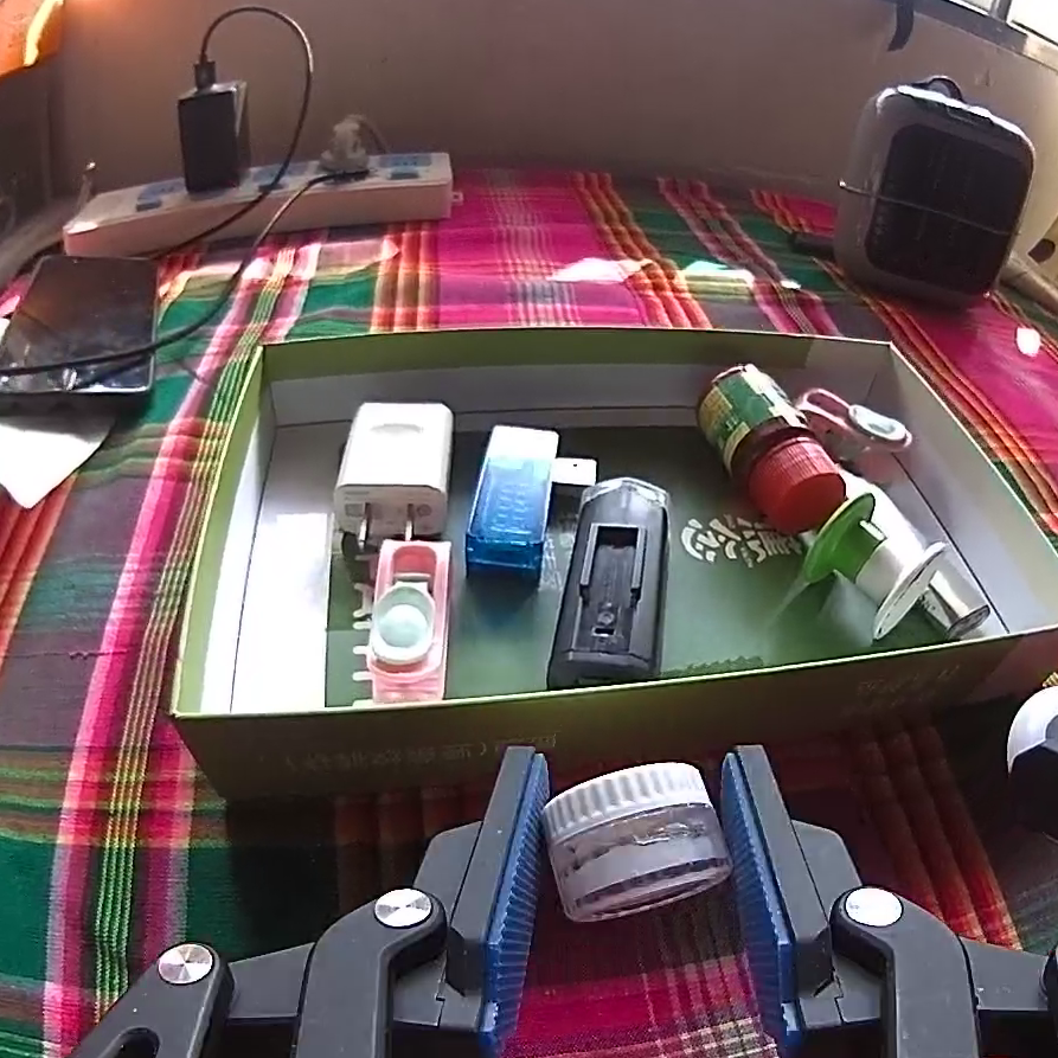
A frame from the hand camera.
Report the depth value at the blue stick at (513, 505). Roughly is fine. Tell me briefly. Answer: 204 mm.
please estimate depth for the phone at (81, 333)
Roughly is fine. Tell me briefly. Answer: About 237 mm.
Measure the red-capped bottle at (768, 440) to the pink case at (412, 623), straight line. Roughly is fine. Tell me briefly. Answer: Close to 125 mm.
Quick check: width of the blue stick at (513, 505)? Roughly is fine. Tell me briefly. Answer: Approximately 22 mm.
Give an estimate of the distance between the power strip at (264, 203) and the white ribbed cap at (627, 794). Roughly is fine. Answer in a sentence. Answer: I get 412 mm.
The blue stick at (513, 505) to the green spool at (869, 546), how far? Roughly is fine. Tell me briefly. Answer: About 102 mm apart.
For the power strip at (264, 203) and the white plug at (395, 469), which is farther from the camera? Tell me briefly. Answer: Probably the power strip.
